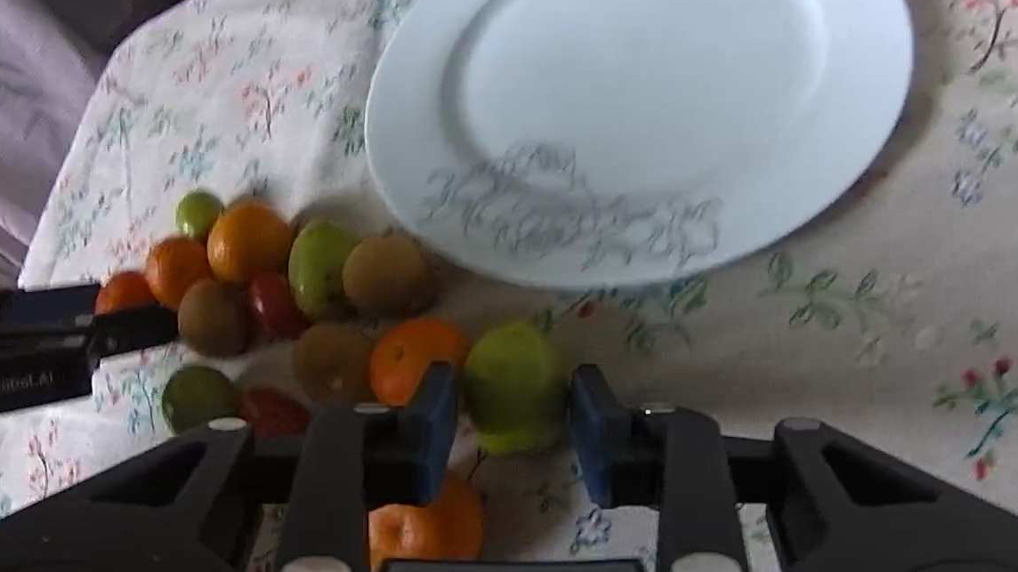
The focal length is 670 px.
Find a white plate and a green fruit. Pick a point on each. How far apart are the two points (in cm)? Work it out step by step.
White plate: at (644, 81), depth ≈ 22.6 cm
Green fruit: at (516, 378), depth ≈ 15.9 cm
Gap across the image ≈ 9.9 cm
Depth gap = 22.6 - 15.9 = 6.7 cm
Total distance = √(gap across the image² + depth gap²) = √(9.9² + 6.7²) = 12.0 cm
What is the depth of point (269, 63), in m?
0.34
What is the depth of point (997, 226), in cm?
15.1
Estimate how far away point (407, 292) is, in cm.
19.8
